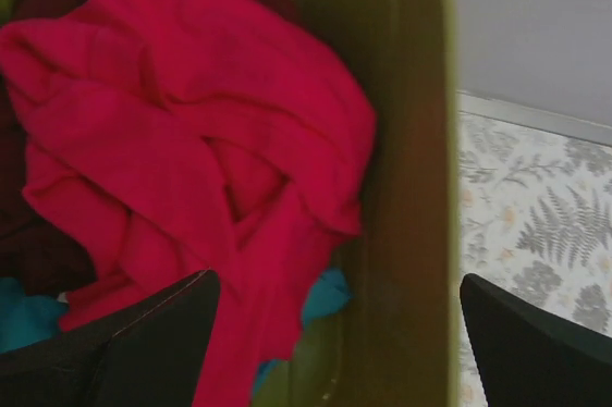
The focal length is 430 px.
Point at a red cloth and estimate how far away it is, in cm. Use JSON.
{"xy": [199, 131], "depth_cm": 27.1}
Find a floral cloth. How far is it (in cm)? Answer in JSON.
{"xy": [582, 226], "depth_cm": 51.1}
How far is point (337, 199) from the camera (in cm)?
28.8
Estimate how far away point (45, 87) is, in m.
0.247
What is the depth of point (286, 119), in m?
0.274
